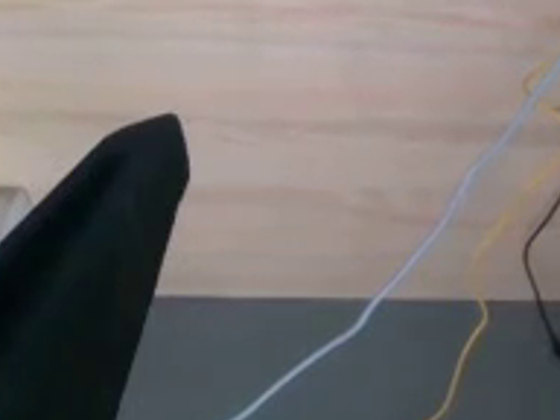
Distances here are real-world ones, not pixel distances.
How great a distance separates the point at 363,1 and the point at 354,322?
45.4cm

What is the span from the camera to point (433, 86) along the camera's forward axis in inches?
38.91

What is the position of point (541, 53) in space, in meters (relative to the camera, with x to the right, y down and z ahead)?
(0.255, -0.153, 0.934)

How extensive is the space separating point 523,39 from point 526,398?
444 mm

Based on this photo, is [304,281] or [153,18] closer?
[153,18]

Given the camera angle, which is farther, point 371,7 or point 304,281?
point 304,281

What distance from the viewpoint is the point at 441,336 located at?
1199mm

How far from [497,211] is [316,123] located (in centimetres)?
23.3

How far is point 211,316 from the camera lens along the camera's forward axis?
1.27m

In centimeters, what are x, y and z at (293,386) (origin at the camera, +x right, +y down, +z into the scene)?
(2.0, 20.9, 119.1)

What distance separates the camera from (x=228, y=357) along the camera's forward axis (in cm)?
123.0

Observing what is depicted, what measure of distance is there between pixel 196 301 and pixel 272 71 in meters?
0.39

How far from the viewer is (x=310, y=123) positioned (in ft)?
3.46

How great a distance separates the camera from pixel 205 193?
1157mm

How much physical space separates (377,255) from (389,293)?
0.222 ft

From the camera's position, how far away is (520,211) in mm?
1099

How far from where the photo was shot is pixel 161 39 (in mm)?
1002

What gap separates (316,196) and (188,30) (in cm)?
25.3

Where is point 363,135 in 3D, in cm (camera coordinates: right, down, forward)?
(9.1, -7.9, 105.3)

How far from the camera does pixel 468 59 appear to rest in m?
0.96
